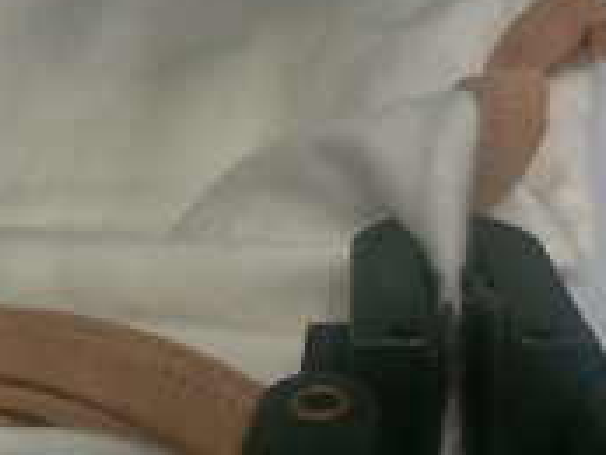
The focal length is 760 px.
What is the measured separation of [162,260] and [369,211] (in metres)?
0.049

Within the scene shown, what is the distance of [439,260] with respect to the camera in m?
0.100

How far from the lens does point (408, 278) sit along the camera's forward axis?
3.67 inches

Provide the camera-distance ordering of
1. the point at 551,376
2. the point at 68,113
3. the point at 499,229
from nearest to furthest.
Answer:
the point at 551,376
the point at 499,229
the point at 68,113

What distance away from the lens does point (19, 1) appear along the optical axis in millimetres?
214

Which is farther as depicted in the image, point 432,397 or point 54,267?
point 54,267

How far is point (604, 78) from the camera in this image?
164 mm

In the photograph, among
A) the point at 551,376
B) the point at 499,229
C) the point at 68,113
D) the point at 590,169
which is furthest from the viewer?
the point at 68,113

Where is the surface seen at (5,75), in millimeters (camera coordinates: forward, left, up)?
(206, 77, 39)

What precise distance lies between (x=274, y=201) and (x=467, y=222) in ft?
0.165

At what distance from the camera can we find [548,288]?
8.6 centimetres

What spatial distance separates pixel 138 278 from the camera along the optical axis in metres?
0.160

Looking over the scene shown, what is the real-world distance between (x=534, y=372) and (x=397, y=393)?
1.4cm

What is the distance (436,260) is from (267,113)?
90 mm

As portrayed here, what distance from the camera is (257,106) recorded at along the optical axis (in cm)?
18.3

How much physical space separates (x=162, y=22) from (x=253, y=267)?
8.8 cm

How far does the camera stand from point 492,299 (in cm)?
8.5

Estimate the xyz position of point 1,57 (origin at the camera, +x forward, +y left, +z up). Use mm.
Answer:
(209, 78, 44)

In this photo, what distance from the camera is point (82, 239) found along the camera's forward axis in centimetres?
17.3

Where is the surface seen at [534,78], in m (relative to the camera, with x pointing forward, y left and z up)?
(0.142, -0.044, 0.028)

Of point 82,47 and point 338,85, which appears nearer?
point 338,85

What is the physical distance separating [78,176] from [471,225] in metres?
0.113

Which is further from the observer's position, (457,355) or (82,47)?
(82,47)
